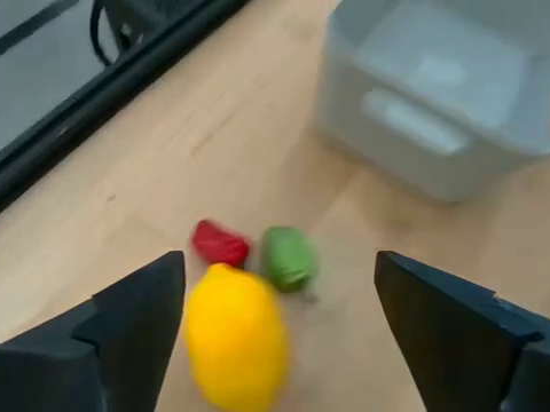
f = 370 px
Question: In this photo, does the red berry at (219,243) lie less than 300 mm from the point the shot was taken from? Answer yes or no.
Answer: Yes.

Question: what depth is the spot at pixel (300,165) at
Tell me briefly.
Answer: I'd estimate 256 mm.

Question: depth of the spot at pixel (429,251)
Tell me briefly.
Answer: Estimated at 241 mm.

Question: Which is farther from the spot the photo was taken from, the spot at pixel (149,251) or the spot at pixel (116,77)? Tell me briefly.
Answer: The spot at pixel (116,77), it's more distant.

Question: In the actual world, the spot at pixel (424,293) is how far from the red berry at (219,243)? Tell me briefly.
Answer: That's roughly 133 mm.

